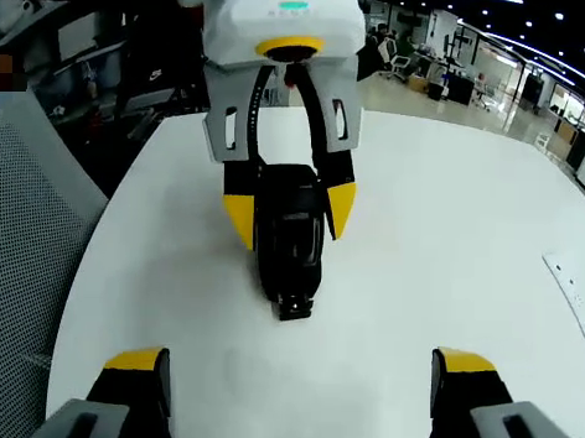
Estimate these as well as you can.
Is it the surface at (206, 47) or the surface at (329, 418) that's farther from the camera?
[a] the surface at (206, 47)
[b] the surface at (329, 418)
b
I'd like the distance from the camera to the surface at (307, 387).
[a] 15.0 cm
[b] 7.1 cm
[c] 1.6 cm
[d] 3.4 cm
a
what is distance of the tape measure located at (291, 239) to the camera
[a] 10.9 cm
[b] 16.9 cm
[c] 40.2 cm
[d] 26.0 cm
b
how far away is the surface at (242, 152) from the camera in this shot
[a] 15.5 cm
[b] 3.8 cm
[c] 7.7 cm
a
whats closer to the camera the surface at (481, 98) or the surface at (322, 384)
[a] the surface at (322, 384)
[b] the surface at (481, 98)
a
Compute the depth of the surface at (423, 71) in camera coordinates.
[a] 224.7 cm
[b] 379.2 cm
b
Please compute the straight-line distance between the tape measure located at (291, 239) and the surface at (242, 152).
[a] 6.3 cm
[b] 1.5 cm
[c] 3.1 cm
a
